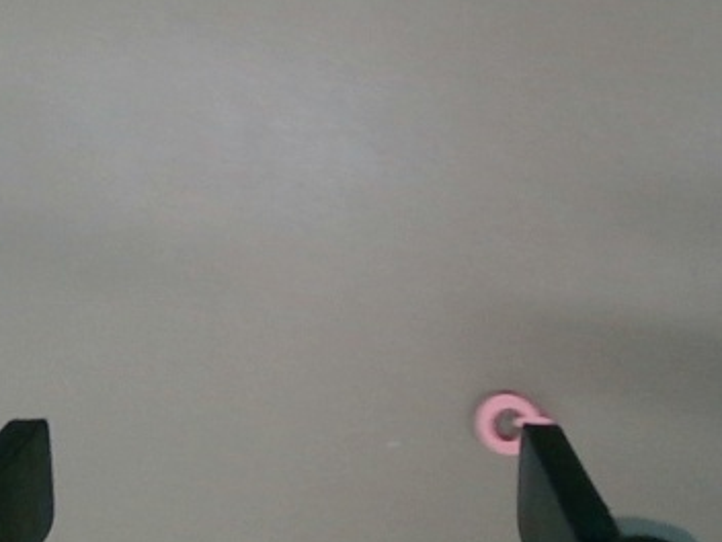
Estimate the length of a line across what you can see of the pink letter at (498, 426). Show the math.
Actual size ≈ 3.4 cm
Edge pixels: (481, 441), (528, 401)
Size in the image = sqrt((528 - 481)^2 + (441 - 401)^2) = 62 px
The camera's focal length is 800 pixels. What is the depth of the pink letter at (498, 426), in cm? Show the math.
Distance = focal length * actual size / size in the image = 800 * 3.4 / 62 = 43.9 cm
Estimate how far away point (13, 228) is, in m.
0.503
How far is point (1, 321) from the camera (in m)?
0.505
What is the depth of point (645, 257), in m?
0.421
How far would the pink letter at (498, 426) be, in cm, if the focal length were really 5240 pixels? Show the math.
Distance = focal length * actual size / size in the image = 5240 * 3.4 / 62 = 287.4 cm
